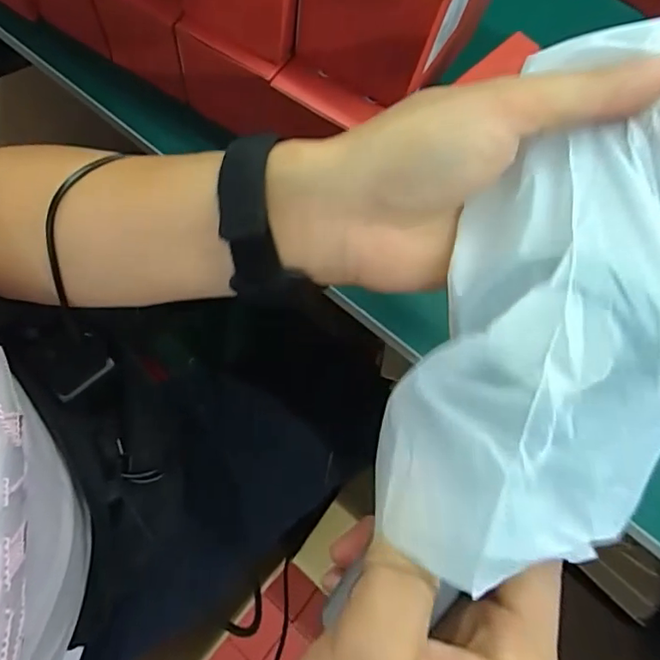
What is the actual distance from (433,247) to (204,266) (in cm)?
9.3

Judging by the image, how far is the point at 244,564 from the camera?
48.2cm

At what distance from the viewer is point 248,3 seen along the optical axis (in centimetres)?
27.7

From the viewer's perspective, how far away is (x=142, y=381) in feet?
1.47

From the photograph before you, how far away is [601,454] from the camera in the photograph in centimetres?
16.2

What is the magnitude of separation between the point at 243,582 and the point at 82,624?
0.478 ft

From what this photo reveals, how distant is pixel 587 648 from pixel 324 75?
2.760 feet

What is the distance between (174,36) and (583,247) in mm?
280

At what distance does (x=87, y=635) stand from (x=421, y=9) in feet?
1.45

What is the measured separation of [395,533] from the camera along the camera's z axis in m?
0.17

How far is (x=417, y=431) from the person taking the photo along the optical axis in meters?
0.18

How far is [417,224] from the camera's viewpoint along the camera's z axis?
189 mm

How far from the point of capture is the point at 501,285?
0.18 m

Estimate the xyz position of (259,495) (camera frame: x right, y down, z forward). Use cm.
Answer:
(-6.9, 13.9, 48.7)

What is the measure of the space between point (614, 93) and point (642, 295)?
0.07m

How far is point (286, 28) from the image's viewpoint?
0.929 ft

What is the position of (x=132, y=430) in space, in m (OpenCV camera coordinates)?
(-0.165, 0.078, 0.428)

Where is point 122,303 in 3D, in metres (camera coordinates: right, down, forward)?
(-0.113, -0.015, 0.269)
